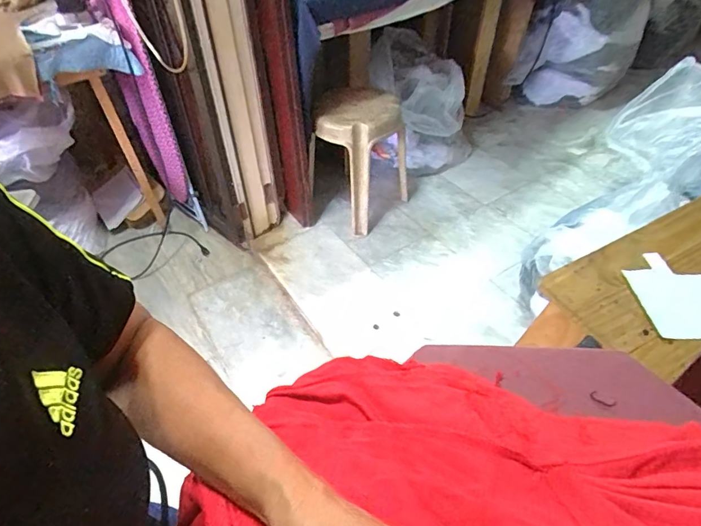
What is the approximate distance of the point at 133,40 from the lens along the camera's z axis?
128.7 centimetres

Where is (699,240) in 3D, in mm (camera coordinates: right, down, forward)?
(725, -46, 978)

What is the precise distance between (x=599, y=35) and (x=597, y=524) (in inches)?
101.67

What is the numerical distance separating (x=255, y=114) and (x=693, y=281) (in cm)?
122.1

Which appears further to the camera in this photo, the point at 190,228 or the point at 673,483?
the point at 190,228

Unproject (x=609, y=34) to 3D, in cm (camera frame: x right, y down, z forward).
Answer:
(125.0, -110.9, 225.2)

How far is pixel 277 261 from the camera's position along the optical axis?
1652 mm

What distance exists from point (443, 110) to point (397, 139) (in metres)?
0.222

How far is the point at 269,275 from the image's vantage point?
1638 millimetres

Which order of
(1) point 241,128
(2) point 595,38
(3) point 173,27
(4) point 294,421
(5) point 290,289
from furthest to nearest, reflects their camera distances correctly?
(2) point 595,38, (5) point 290,289, (1) point 241,128, (3) point 173,27, (4) point 294,421

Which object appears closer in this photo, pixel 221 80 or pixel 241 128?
pixel 221 80

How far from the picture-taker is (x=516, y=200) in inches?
74.64

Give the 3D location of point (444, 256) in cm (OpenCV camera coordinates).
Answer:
(34.8, -2.4, 169.6)

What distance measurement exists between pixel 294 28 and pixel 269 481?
4.232ft

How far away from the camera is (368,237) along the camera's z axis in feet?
5.642

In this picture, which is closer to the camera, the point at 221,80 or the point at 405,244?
the point at 221,80

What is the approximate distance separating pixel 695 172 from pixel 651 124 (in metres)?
0.330

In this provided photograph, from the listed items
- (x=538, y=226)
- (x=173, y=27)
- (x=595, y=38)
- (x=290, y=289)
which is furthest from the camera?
(x=595, y=38)

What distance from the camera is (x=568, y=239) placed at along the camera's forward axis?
4.251ft

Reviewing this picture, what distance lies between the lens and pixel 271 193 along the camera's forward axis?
1696 mm

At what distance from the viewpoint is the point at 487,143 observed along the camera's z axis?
2144 mm

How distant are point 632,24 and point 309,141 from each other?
188.5 centimetres

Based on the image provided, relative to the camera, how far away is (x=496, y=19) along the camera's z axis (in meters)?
1.817
